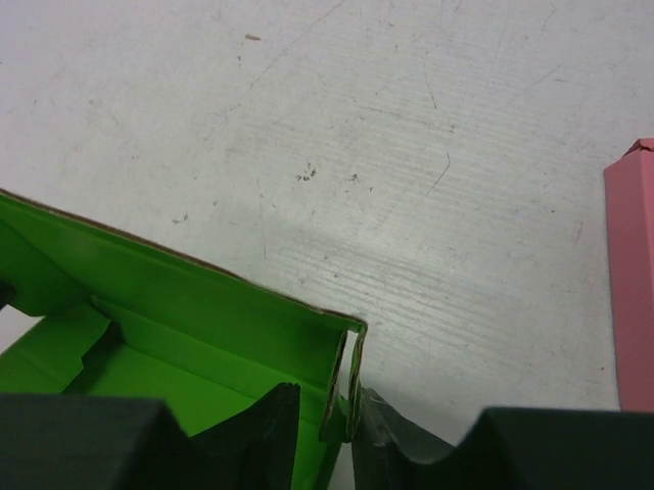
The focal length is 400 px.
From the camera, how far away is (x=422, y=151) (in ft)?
0.680

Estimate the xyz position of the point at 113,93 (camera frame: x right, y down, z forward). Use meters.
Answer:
(-0.147, -0.105, 0.278)

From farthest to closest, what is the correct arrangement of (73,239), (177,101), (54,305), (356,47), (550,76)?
(177,101) > (356,47) > (550,76) > (54,305) > (73,239)

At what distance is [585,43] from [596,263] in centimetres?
11.7

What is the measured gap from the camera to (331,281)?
199 millimetres

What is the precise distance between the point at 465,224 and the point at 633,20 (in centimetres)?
13.6

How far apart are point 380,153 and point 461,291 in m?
0.083

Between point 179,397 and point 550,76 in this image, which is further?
point 550,76

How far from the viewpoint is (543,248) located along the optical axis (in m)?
0.179

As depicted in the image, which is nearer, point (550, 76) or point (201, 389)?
point (201, 389)

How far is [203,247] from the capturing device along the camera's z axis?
223 mm

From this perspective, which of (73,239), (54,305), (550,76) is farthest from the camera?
(550,76)

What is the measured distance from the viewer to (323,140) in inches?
8.84

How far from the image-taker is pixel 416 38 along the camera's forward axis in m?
0.230

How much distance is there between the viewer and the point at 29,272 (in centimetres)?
14.4

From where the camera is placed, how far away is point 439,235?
0.631ft

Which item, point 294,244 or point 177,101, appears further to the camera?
point 177,101

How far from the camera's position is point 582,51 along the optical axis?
202 mm

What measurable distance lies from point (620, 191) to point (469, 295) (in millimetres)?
76

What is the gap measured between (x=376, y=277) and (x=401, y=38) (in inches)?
5.61

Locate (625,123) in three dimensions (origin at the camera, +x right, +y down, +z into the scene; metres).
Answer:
(0.141, -0.057, 0.186)

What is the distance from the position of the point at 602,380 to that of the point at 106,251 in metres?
0.188

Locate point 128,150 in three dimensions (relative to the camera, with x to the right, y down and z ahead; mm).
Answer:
(-127, -60, 258)
